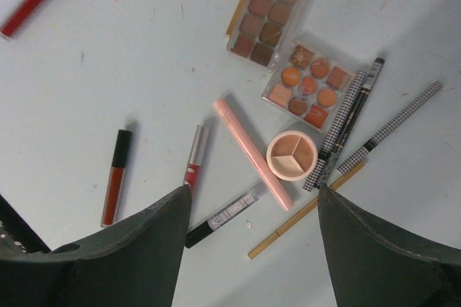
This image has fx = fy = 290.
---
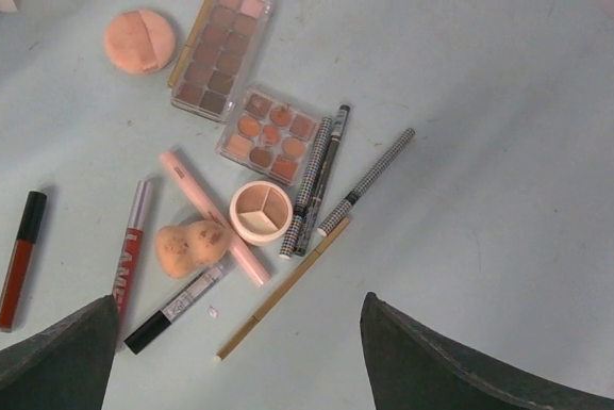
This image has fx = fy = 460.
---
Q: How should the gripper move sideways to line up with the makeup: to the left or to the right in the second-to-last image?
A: Left.
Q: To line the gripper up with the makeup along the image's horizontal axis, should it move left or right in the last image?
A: Left.
